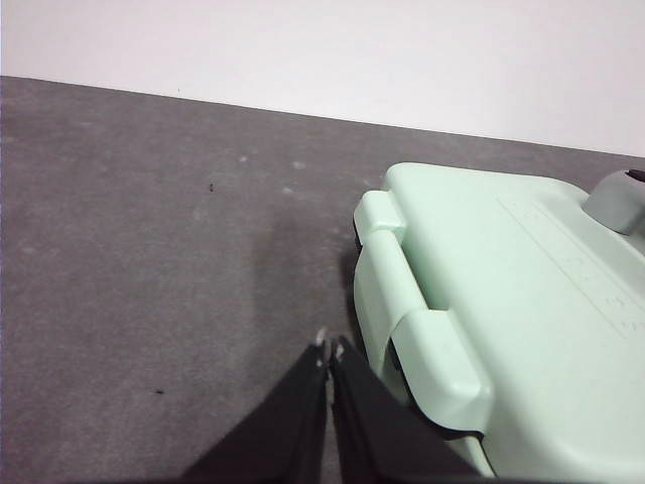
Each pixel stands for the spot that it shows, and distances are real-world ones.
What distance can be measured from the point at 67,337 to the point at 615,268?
311 mm

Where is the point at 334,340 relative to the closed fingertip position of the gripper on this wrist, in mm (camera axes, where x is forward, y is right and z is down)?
(-18, 1, -2)

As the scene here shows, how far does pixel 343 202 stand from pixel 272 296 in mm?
171

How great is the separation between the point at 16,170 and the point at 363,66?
46.6 centimetres

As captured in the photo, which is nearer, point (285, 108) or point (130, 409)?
point (130, 409)

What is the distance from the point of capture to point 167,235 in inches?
14.30

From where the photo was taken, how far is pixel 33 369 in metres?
0.241

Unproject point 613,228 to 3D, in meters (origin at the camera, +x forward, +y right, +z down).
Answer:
(0.299, 0.184, -0.009)

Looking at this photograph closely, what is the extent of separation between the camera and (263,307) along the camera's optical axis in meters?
0.311

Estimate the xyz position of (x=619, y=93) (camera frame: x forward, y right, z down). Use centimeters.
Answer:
(74.6, 47.0, -24.3)

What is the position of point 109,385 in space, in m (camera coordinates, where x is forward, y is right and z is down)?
(0.241, -0.115, 0.075)

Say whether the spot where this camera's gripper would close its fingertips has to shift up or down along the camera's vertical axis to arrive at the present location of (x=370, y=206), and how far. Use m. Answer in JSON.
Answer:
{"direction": "up", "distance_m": 0.050}

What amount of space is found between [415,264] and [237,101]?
1.669ft

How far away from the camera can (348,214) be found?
1.457 ft

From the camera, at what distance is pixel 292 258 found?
1.200 ft

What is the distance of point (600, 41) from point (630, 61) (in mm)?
67

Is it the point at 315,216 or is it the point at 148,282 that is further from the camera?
the point at 315,216

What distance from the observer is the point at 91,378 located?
0.795ft

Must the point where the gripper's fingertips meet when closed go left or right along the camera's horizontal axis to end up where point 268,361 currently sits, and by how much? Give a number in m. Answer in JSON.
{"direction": "left", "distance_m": 0.036}

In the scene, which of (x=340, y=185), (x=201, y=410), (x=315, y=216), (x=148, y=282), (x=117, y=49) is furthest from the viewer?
(x=117, y=49)

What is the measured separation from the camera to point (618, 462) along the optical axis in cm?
14.9

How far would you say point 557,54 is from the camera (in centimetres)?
70.1

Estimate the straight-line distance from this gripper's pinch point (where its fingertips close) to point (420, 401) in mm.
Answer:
74

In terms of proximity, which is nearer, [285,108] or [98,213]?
[98,213]

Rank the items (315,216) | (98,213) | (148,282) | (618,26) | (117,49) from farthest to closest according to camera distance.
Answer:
(618,26) > (117,49) > (315,216) > (98,213) > (148,282)

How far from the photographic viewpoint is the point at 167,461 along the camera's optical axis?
21.3cm

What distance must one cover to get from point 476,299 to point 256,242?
0.684ft
